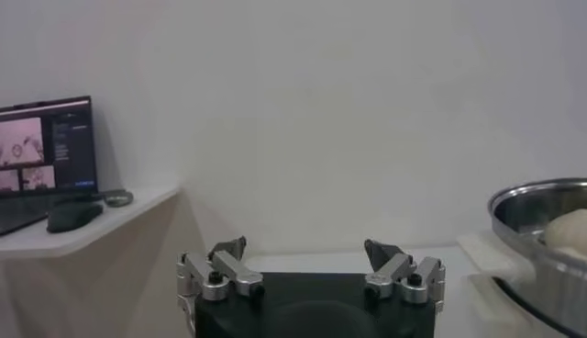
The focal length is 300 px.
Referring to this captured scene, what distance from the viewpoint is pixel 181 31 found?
72.5cm

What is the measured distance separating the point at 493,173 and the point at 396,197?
8.57 inches

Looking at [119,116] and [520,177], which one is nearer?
[520,177]

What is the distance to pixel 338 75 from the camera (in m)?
0.686

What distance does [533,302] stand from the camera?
0.919 ft

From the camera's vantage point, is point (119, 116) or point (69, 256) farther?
point (69, 256)

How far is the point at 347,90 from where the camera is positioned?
27.15 inches

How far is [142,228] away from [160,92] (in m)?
0.385

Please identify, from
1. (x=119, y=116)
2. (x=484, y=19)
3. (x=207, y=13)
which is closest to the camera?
(x=484, y=19)

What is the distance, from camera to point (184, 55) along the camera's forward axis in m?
0.736

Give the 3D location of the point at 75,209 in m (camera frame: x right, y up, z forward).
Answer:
(-0.413, -0.074, 0.562)

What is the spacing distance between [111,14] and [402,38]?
70.4 cm

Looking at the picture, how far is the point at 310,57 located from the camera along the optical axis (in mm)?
689

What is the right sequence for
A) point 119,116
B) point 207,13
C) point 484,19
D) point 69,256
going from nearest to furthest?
point 484,19, point 207,13, point 119,116, point 69,256

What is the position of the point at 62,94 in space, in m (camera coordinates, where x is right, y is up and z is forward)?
(-0.636, 0.209, 0.817)

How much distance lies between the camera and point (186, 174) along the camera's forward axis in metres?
0.797

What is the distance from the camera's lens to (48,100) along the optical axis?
2.721ft

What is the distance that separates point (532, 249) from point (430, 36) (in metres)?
0.521

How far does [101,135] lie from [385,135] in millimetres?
751

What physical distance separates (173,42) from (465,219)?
2.676ft

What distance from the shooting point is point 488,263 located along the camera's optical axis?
0.969 ft

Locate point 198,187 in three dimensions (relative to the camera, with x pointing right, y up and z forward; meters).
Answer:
(-0.255, -0.046, 0.798)

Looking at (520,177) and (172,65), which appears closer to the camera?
(520,177)
